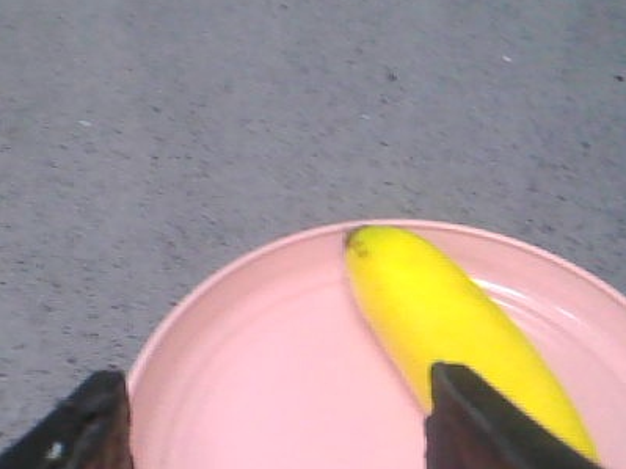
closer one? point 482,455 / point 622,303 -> point 482,455
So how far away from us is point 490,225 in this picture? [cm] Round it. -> around 37 cm
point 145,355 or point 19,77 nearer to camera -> point 145,355
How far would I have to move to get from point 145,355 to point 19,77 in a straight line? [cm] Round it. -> around 24 cm
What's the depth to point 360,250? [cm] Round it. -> around 30 cm
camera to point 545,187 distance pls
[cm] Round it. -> around 39 cm
